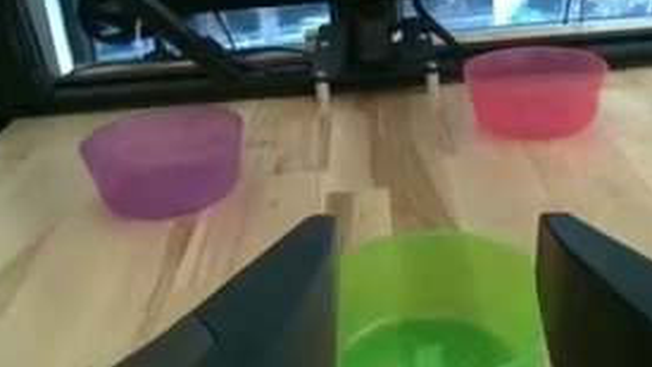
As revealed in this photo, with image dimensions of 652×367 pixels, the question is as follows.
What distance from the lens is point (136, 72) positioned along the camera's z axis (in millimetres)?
825

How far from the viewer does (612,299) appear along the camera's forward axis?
0.078 meters

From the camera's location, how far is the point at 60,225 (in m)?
0.556

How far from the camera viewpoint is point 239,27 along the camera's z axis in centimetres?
111.0

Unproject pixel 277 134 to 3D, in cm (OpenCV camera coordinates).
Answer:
(-4.1, -4.4, 67.3)

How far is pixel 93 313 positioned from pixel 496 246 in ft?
0.754

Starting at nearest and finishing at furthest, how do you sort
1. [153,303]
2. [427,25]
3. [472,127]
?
1. [153,303]
2. [472,127]
3. [427,25]

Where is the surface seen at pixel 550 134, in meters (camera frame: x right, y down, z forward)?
(0.182, -0.040, 0.611)

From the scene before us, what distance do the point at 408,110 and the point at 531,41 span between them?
0.669ft

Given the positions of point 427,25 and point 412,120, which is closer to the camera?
point 412,120

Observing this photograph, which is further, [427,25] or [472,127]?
[427,25]

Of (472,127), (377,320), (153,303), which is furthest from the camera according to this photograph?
(472,127)

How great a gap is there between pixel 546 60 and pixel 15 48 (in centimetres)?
50.6

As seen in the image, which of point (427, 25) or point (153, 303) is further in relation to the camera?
point (427, 25)

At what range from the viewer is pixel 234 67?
776mm

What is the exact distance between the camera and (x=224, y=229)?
0.527 m

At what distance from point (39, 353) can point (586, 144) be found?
1.347 ft

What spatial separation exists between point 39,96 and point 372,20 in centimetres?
34.3

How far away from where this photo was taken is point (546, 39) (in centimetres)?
80.8

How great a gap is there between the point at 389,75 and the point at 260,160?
18.3cm

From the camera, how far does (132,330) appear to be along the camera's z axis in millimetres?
433

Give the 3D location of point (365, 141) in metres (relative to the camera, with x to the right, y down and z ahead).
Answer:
(0.034, -0.036, 0.641)

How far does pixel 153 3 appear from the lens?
75.0cm
